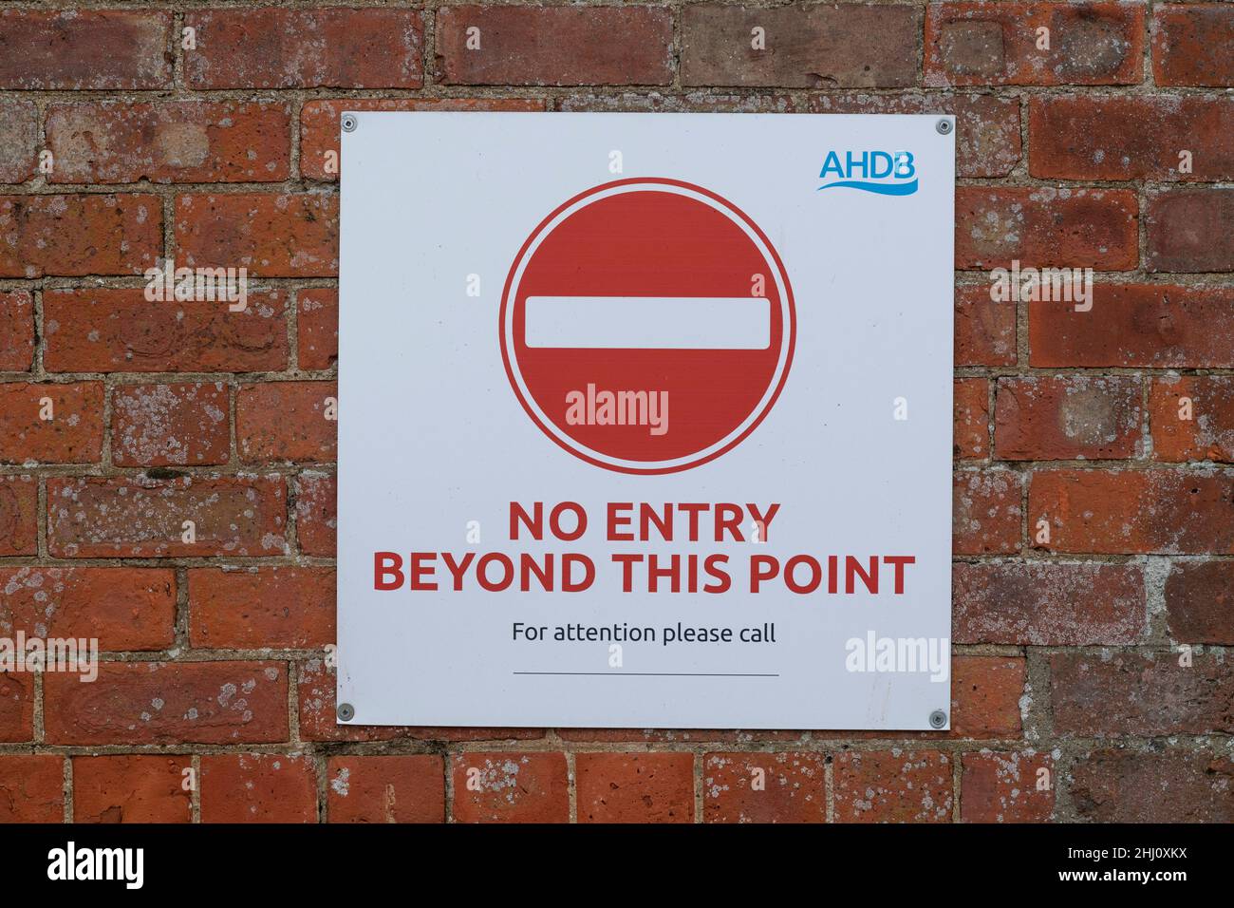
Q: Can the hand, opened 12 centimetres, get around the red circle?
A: no
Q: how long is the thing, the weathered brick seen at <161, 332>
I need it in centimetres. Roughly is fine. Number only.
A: 22
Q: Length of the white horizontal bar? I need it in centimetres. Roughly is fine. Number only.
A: 22
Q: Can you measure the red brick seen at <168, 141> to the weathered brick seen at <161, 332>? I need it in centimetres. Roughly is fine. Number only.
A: 17
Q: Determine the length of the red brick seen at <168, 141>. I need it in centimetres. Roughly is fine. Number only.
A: 22
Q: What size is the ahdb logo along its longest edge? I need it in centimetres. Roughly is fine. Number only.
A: 8
